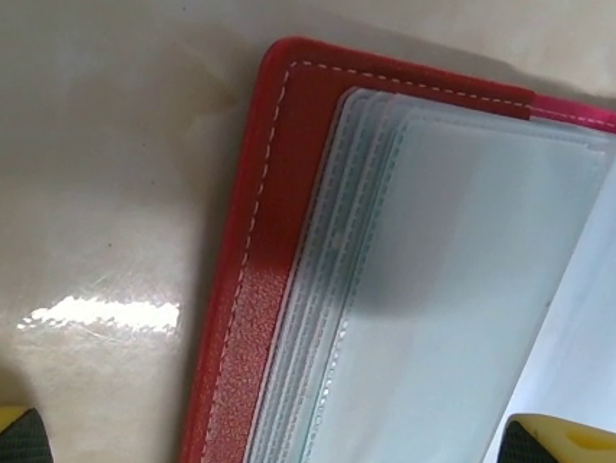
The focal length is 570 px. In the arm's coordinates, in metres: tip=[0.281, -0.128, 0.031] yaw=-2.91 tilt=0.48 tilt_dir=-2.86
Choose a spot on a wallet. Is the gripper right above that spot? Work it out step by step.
Wallet: at (457, 253)
Where the gripper would land: (243, 398)
Gap right in the picture ≈ 0.041 m
Gap up in the picture ≈ 0.022 m
Picture right, in the arm's axes = (cos(yaw), sin(yaw)) = (cos(-2.91), sin(-2.91)) = (-0.973, -0.230)
Picture up, in the arm's axes = (-sin(yaw), cos(yaw)) = (0.230, -0.973)
Move = gap right · picture right + gap up · picture up = 0.041 · (-0.973, -0.230) + 0.022 · (0.230, -0.973) = (-0.035, -0.031) m
New position = tip + move = (0.281, -0.128) + (-0.035, -0.031) = (0.246, -0.159) m
Length of the move = √((-0.035)² + (-0.031)²) = 0.047 m
Lined up (within 0.02 m)? 0.047 ≥ 0.02, so no
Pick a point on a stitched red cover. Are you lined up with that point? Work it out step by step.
Stitched red cover: at (307, 74)
Where the gripper would land: (243, 398)
Gap right in the picture ≈ 0.011 m
Gap up in the picture ≈ 0.056 m
Picture right, in the arm's axes = (cos(yaw), sin(yaw)) = (cos(-2.91), sin(-2.91)) = (-0.973, -0.230)
Picture up, in the arm's axes = (-sin(yaw), cos(yaw)) = (0.230, -0.973)
Move = gap right · picture right + gap up · picture up = 0.011 · (-0.973, -0.230) + 0.056 · (0.230, -0.973) = (0.002, -0.057) m
New position = tip + move = (0.281, -0.128) + (0.002, -0.057) = (0.283, -0.185) m
Length of the move = √(0.002² + (-0.057)²) = 0.057 m
Lined up (within 0.02 m)? 0.057 ≥ 0.02, so no
